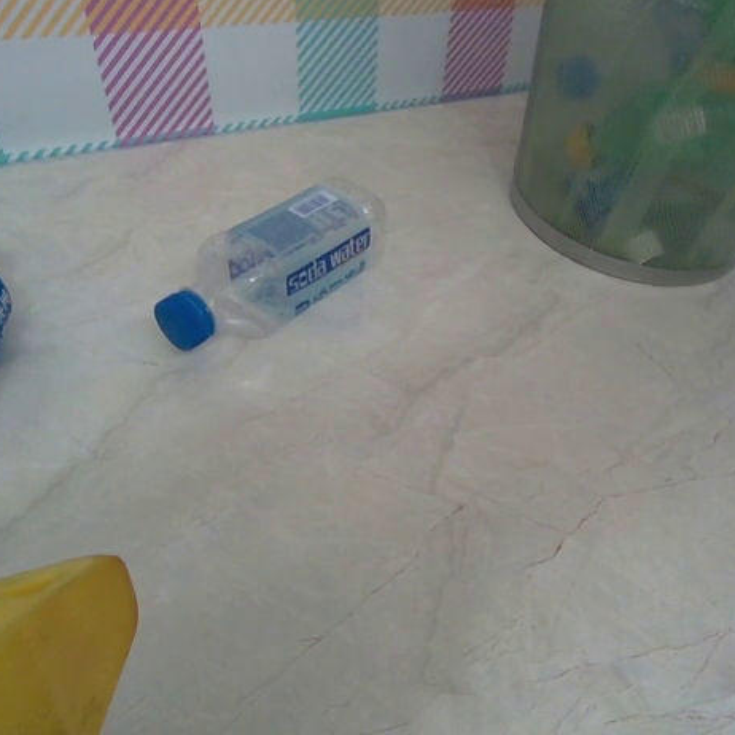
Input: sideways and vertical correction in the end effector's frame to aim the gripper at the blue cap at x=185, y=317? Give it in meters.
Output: left 0.141 m, down 0.060 m
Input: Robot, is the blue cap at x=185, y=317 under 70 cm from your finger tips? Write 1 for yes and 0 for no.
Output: 1
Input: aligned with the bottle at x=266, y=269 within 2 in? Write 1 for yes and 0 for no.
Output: 0
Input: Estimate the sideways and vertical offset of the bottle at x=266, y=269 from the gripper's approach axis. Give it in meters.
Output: left 0.100 m, down 0.041 m
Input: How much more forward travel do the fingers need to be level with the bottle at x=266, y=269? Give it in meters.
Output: 0.278 m
